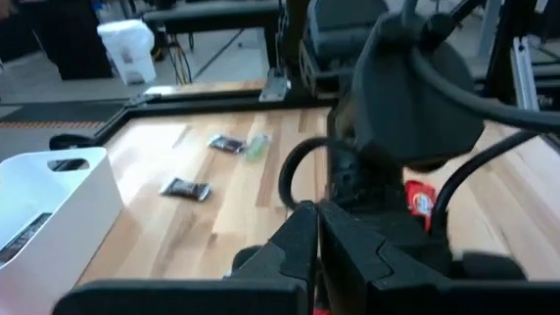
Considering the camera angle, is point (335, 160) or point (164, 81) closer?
point (335, 160)

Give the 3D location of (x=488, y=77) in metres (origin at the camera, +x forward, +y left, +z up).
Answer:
(0.564, -0.379, 0.146)

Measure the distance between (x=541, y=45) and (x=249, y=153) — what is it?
4.061 meters

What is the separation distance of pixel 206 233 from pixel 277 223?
0.084 m

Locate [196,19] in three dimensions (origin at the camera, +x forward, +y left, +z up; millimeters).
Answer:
(946, 248, 411)

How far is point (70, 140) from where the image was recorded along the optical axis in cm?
55.5

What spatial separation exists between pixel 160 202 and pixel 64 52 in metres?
4.387

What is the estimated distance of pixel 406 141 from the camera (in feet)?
0.477

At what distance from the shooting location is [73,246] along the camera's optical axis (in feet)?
1.070

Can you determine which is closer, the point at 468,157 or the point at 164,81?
the point at 468,157

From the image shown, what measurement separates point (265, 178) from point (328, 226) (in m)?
0.361

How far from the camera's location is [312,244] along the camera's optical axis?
0.240 feet

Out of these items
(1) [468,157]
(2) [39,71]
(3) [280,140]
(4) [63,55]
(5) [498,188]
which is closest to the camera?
(5) [498,188]

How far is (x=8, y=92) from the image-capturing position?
12.508ft

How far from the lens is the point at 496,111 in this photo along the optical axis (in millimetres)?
120

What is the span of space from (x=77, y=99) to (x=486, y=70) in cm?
383.6

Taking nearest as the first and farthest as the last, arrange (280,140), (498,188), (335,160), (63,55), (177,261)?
(335,160), (177,261), (498,188), (280,140), (63,55)

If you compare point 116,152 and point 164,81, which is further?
point 164,81

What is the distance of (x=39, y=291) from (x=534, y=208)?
503mm

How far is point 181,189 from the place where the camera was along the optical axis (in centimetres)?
43.3

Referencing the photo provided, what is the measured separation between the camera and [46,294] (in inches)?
11.48

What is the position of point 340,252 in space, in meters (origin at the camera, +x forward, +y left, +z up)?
(0.075, -0.014, -0.023)

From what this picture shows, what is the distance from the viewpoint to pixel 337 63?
0.225 metres
